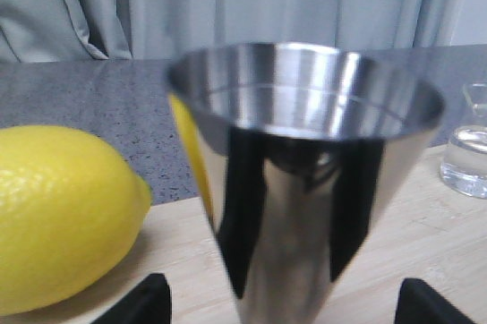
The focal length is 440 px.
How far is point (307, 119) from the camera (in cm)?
9.4
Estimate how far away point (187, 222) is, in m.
0.228
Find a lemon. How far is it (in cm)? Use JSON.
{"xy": [74, 202], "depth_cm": 15.0}
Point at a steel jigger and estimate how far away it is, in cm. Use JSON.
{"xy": [303, 135], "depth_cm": 5.4}
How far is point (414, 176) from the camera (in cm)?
29.7
